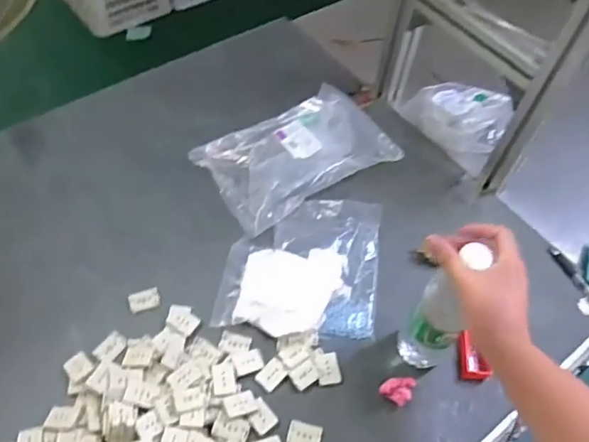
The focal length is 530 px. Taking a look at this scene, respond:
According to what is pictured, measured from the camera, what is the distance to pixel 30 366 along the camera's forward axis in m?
0.65

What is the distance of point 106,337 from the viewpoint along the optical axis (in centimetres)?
67.2

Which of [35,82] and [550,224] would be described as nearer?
[550,224]

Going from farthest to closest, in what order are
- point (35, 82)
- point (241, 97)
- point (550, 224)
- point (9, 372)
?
point (35, 82), point (241, 97), point (550, 224), point (9, 372)

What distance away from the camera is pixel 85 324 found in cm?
68.6

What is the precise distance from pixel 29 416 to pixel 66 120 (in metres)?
0.47

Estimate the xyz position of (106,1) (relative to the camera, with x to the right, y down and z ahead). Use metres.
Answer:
(-0.692, -0.806, 1.956)

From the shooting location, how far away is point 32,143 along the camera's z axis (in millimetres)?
826

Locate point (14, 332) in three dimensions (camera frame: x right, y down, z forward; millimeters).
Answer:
(-348, 138, 662)

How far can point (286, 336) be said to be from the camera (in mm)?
671

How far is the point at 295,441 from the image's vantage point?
60.6 cm

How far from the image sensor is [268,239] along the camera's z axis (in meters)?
0.75

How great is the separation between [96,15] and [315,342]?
1760 mm

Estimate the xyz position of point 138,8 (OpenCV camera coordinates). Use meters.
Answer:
(-0.599, -0.813, 2.040)

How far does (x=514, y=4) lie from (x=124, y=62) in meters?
1.58

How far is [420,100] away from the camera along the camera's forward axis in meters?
0.89

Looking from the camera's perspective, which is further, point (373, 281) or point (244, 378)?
point (373, 281)

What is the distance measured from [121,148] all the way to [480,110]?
22.49 inches

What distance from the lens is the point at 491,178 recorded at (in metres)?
0.81

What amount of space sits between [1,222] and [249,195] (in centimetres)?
34.3

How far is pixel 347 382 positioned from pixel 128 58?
72.00 inches

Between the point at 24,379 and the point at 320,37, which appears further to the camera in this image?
the point at 320,37

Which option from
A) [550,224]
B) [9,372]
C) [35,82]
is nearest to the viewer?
[9,372]
